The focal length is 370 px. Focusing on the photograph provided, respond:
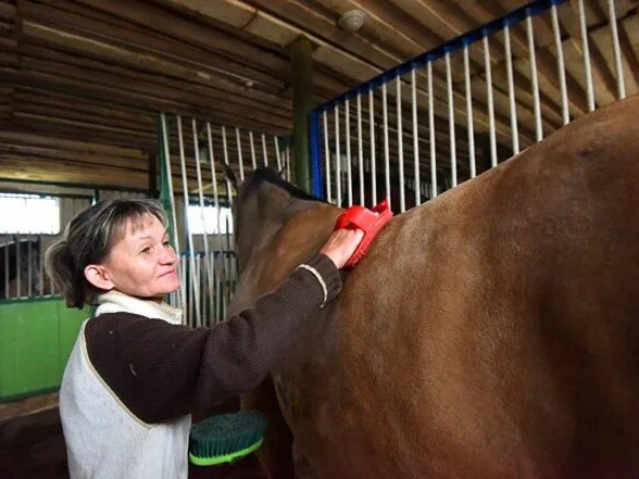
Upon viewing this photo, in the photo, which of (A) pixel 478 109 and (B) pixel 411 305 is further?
(A) pixel 478 109

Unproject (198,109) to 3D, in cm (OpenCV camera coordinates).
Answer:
(-138, -148, 412)

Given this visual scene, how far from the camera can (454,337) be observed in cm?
79

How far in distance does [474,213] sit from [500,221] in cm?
8

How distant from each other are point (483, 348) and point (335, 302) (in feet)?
1.48

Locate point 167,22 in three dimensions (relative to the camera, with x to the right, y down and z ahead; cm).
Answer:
(-109, -156, 260)

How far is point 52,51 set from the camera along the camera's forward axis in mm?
2850

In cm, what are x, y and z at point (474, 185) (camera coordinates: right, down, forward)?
(39, -14, 94)

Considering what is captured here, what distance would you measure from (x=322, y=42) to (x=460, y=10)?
103 centimetres

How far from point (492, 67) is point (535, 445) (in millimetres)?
3612

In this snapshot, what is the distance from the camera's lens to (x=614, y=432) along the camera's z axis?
2.03 ft

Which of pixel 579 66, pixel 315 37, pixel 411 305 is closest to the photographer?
pixel 411 305

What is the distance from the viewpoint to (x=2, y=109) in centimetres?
379

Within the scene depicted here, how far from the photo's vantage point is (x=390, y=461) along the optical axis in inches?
37.0

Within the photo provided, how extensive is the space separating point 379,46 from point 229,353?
300 centimetres

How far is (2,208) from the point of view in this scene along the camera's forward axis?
26.7ft

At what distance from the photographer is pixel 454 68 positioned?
3387 millimetres

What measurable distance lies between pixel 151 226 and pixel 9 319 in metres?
4.80

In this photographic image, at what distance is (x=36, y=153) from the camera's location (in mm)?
5375

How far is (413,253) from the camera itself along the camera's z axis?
37.3 inches

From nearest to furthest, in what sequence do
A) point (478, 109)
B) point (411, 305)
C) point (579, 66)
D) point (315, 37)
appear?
1. point (411, 305)
2. point (315, 37)
3. point (579, 66)
4. point (478, 109)

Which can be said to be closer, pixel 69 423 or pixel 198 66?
pixel 69 423

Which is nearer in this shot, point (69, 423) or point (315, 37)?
point (69, 423)
